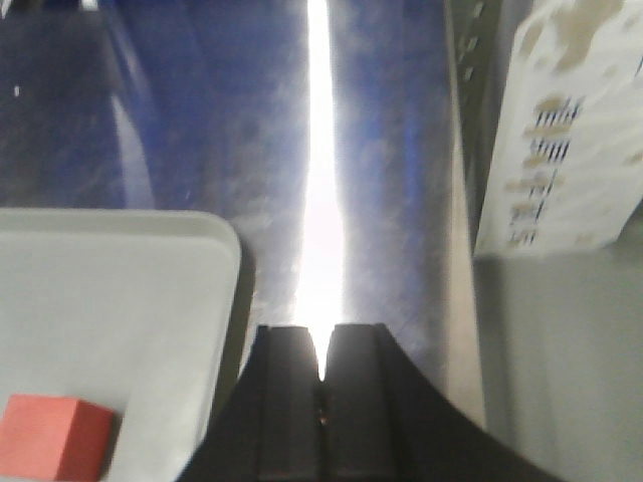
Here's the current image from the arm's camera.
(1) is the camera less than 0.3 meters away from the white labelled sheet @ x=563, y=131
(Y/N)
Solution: N
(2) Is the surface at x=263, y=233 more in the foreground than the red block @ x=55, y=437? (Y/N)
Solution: N
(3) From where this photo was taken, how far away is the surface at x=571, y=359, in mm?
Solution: Close to 999 millimeters.
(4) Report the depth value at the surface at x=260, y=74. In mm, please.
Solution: The camera is 376 millimeters from the surface at x=260, y=74.
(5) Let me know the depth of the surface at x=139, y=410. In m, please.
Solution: Depth: 0.265 meters.
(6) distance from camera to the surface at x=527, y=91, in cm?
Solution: It's 73.5 centimeters away.
